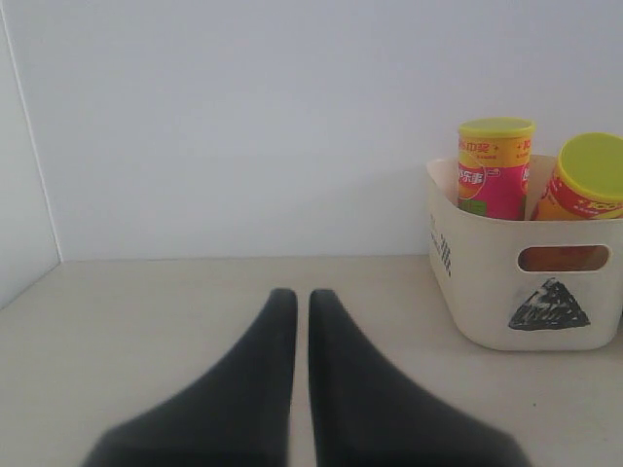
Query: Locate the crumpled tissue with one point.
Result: This photo doesn't show any crumpled tissue.
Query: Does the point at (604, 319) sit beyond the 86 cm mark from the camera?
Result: no
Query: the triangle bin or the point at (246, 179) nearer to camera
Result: I'd say the triangle bin.
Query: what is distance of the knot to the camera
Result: I can't spot any knot.
